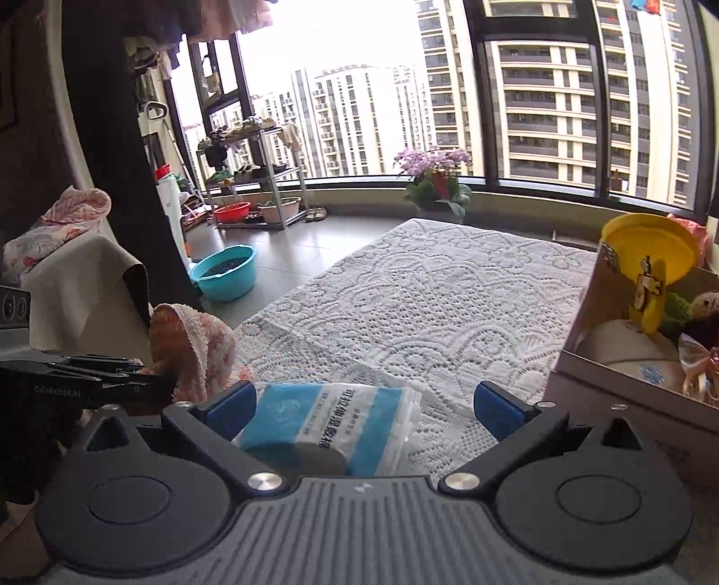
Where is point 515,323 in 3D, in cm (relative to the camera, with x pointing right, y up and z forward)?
(14.6, -1.9, 29.3)

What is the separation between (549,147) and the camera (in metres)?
1.539

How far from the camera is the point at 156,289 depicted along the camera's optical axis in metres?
1.221

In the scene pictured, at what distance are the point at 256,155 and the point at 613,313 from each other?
2.612 meters

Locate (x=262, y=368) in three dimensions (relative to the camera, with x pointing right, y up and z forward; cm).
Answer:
(-9.5, -6.2, 30.8)

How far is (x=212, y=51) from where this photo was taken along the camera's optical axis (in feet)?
6.404

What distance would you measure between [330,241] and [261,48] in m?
1.775

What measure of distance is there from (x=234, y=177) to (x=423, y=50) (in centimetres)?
172.8

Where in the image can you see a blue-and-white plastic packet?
(333, 428)

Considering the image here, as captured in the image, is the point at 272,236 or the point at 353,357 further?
the point at 272,236

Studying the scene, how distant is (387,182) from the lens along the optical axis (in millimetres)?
2123

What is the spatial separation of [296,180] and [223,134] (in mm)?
729

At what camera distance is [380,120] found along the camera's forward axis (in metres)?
2.032

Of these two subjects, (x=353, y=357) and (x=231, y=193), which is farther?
(x=231, y=193)

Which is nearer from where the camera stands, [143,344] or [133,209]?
[143,344]

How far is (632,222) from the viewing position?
20.0 centimetres

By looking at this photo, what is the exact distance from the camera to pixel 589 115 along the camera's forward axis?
4.214 ft

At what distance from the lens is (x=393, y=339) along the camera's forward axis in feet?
1.008
